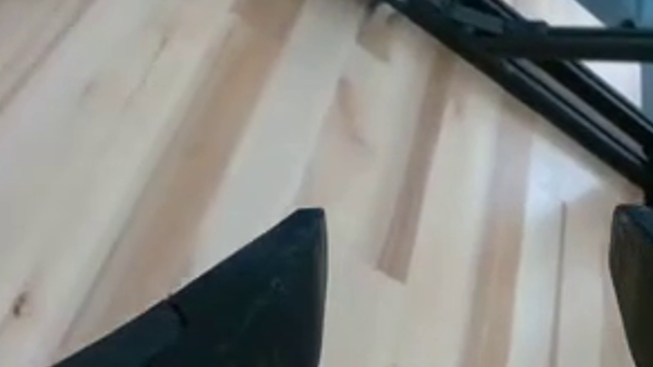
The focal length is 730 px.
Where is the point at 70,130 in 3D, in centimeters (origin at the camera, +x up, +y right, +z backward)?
(2.8, -12.8, -38.0)

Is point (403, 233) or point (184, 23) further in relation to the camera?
point (403, 233)

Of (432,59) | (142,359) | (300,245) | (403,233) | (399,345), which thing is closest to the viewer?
(142,359)

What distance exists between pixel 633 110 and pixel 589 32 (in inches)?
6.24

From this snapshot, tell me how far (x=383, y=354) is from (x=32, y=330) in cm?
18.8

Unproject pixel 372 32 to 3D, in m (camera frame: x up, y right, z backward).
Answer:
(0.113, 0.035, -0.534)

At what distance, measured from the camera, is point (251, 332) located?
2.87 inches

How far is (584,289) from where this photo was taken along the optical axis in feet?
1.795

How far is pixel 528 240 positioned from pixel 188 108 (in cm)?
27.0

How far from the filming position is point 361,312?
1.415 feet

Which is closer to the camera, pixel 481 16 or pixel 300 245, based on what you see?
pixel 300 245

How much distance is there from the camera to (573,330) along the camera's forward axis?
523 millimetres

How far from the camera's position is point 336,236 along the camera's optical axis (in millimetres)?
443

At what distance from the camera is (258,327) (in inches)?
2.96

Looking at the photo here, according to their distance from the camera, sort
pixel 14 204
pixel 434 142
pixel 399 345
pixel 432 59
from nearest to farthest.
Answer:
pixel 14 204, pixel 399 345, pixel 434 142, pixel 432 59

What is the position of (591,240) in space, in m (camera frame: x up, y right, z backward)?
(-0.047, 0.216, -0.577)

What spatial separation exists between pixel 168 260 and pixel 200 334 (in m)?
0.319

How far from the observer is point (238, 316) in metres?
0.074

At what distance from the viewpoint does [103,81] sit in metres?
0.400

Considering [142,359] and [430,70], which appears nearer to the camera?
[142,359]

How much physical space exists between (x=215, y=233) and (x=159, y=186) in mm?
39

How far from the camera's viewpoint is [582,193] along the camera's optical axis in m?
0.597

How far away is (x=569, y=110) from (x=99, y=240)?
1.351ft
